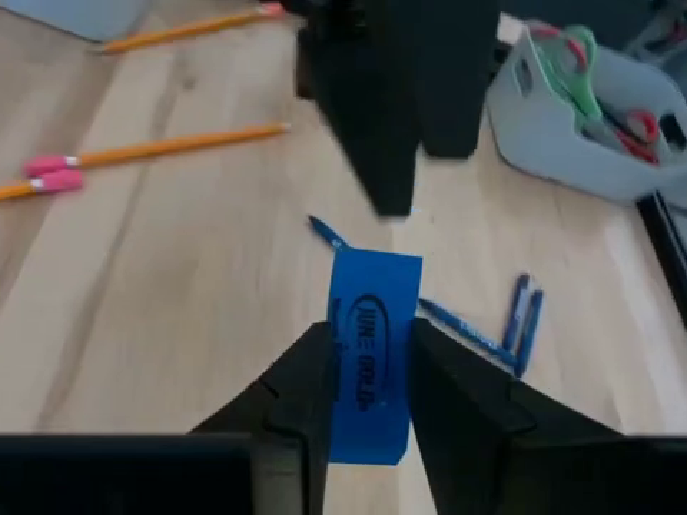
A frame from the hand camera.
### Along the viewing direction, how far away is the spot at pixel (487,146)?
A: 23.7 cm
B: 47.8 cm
B

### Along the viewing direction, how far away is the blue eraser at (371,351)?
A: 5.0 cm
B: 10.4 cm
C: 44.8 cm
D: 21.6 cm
B

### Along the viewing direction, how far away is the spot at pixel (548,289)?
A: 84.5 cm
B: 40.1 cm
B

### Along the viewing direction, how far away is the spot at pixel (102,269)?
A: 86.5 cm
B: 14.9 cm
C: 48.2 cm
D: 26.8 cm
D

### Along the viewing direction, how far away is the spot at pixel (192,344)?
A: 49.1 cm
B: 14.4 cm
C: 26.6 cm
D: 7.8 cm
C

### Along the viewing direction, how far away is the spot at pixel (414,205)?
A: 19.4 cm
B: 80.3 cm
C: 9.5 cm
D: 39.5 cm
D

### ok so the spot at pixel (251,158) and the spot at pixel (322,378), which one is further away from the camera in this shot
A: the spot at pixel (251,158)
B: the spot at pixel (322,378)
A

